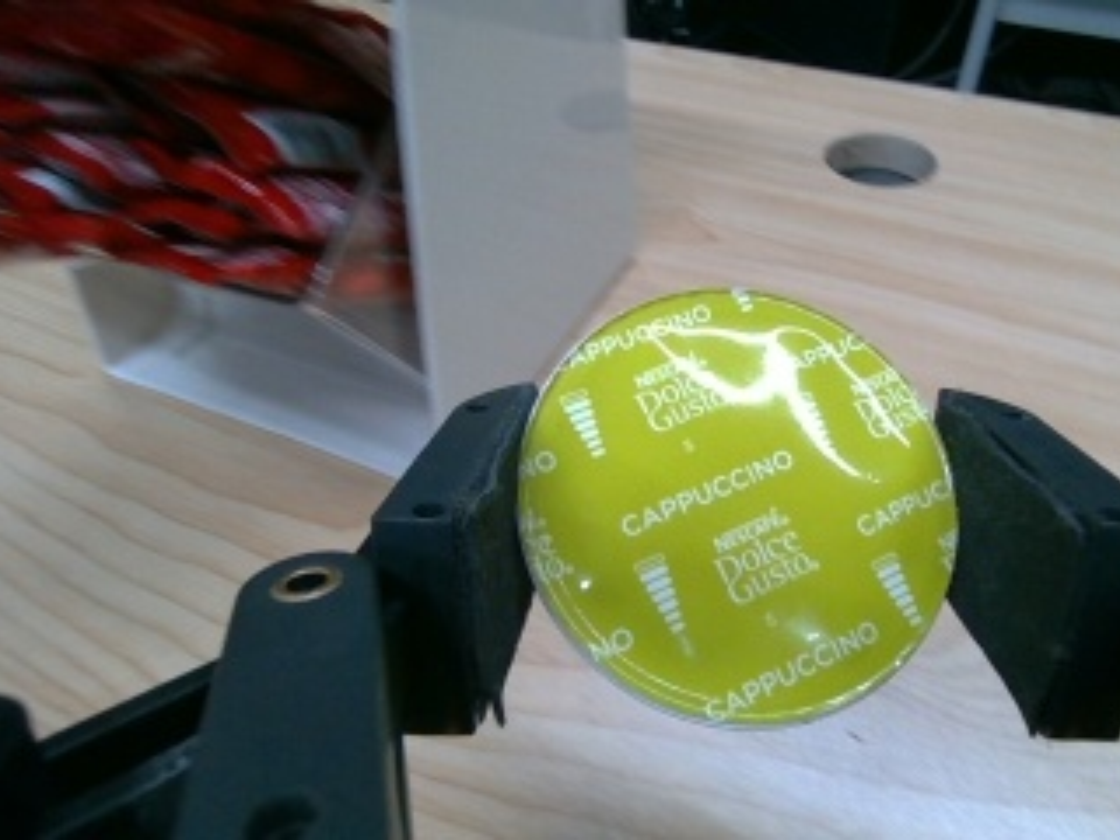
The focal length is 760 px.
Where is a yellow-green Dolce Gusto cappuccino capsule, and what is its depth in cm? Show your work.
Location: (740, 516)
Edge pixels: (519, 509), (953, 509)
Size in the image = 953 − 519 = 434 px
Actual size ≈ 4.6 cm
Depth = focal length × actual size / size in the image = 760 × 4.6 / 434 = 8.1 cm
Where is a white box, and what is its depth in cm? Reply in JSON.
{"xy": [337, 376], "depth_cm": 24.5}
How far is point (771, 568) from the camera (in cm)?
7.6
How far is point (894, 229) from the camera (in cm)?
30.2
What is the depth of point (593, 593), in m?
0.08
